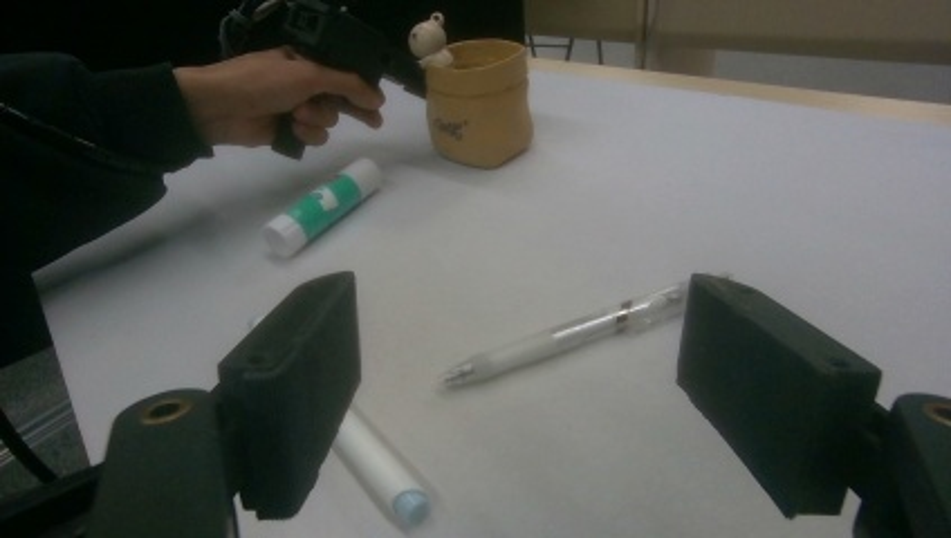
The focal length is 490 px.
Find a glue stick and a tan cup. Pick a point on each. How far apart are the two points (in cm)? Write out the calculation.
Glue stick: pixel (321, 207), depth ~ 33.1 cm
Tan cup: pixel (476, 95), depth ~ 35.3 cm
Gap across the image ~ 13.5 cm
Depth gap = 35.3 - 33.1 = 2.2 cm
Total distance = sqrt(gap across the image**2 + depth gap**2) = sqrt(13.5**2 + 2.2**2) = 13.7 cm
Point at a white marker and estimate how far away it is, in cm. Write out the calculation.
Position in the image: (362, 449)
Edges: (362, 486), (394, 458)
Size in pixels = sqrt((394 - 362)**2 + (486 - 458)**2) = 43 px
Physical size ~ 1.6 cm
Distance = focal length * physical size / size in pixels = 490 * 1.6 / 43 = 18.2 cm
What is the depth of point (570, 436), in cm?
19.0
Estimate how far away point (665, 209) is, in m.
0.30
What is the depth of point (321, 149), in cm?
45.9
